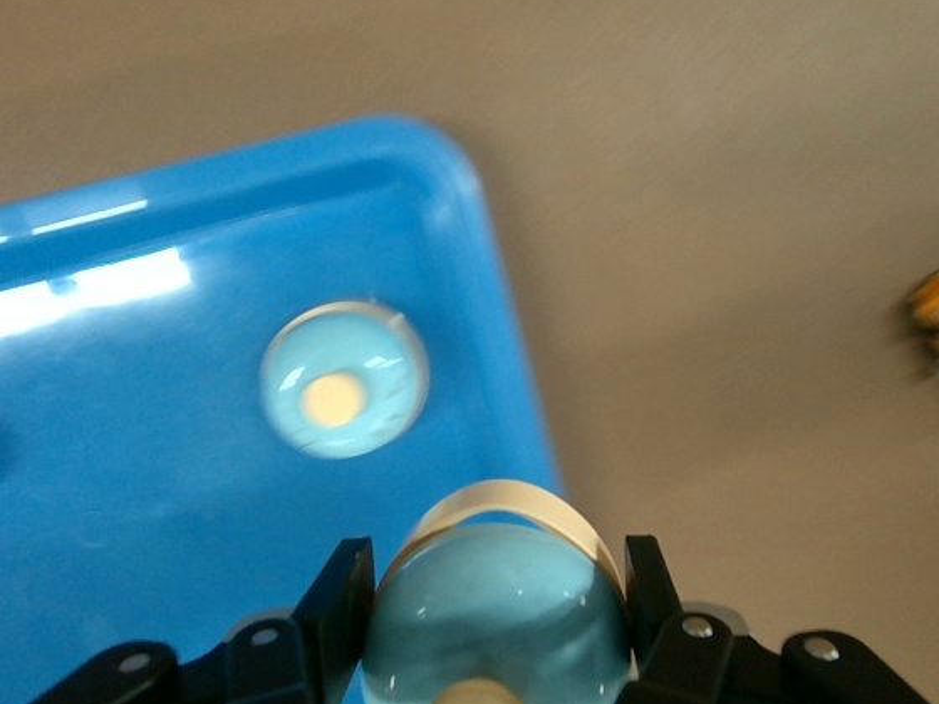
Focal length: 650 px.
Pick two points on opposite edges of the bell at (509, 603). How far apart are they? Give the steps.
Physical size ≈ 5.3 cm
Opposite edges: (374, 603), (624, 603)
Size in the image = 624 - 374 = 250 px
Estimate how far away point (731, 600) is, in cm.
32.4
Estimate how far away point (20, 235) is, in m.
0.228
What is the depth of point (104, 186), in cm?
22.8
